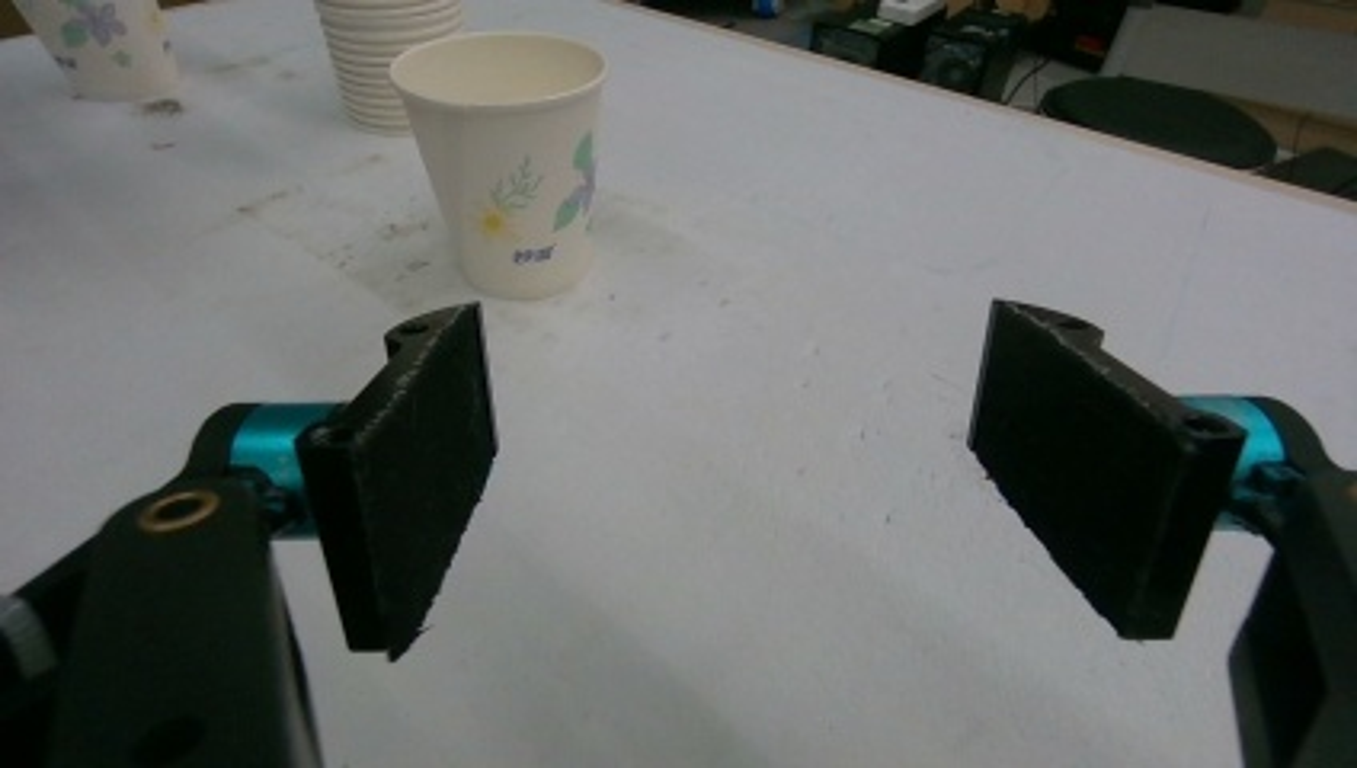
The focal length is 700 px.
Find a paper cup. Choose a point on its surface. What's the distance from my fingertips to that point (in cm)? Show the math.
Where the fingertips would meet: pixel (732, 423), depth ≈ 11.2 cm
Paper cup: pixel (520, 180), depth ≈ 23.5 cm
Ahead = object depth - fingertip depth = 23.5 - 11.2 = 12.3 cm
Right of the fingertips ≈ -6.2 cm
Down from the fingertips ≈ -7.5 cm
Total distance = √(ahead² + right² + down²) = √(12.3² + (-6.2)² + (-7.5)²) = 15.7 cm
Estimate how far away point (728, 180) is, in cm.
35.2
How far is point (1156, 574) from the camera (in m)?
0.077
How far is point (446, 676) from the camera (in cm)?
16.4
